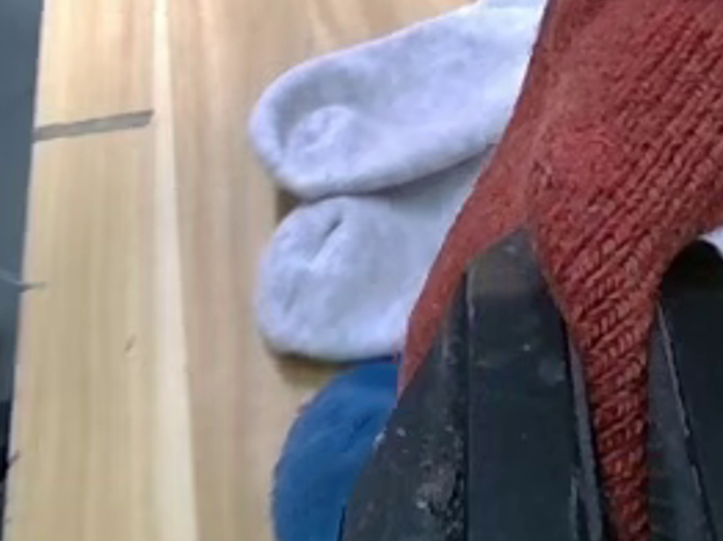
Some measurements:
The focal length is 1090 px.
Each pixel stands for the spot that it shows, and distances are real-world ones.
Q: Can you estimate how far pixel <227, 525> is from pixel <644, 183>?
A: 254 mm
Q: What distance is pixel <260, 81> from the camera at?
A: 419 mm
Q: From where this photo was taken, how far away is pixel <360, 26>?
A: 429 mm
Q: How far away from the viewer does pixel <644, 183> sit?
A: 74 mm
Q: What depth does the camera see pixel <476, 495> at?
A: 64 mm
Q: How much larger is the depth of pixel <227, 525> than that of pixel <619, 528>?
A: 243 mm
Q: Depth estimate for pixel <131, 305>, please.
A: 362 mm
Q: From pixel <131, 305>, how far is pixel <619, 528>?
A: 307 mm
